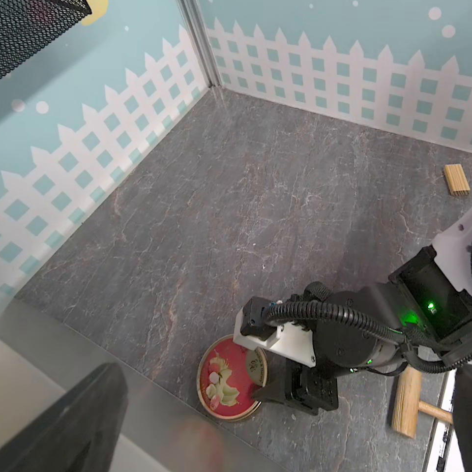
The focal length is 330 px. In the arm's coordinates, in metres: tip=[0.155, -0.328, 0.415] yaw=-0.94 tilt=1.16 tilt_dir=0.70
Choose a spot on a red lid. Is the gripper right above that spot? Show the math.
Red lid: at (231, 373)
Where the gripper would land: (330, 461)
Offset right in the picture ~ -0.124 m
Offset up in the picture ~ 0.090 m
Picture right, in the arm's axes = (cos(yaw), sin(yaw)) = (cos(-0.94), sin(-0.94)) = (0.590, -0.808)
Picture up, in the arm's axes = (-sin(yaw), cos(yaw)) = (0.808, 0.590)
Move = offset right * picture right + offset up * picture up = -0.124 * (0.590, -0.808) + 0.090 * (0.808, 0.590) = (0.000, 0.153) m
Goal = tip + move = (0.155, -0.328) + (0.000, 0.153) = (0.155, -0.175) m
Length of the move = sqrt(0.000**2 + 0.153**2) = 0.153 m
Lined up (within 0.02 m)? 0.153 >= 0.02, so no
